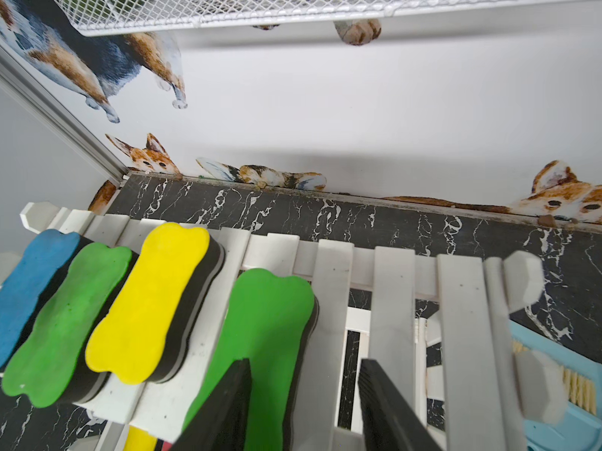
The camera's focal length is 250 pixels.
Prompt: how much to nudge the hand left or right for the yellow eraser @ <125, 348>
Response: The lateral offset of the yellow eraser @ <125, 348> from the gripper fingertips is 8.1 centimetres to the left.

Prompt: How far back from the lens is the yellow eraser @ <125, 348>?
Response: The yellow eraser @ <125, 348> is at a depth of 11.3 centimetres.

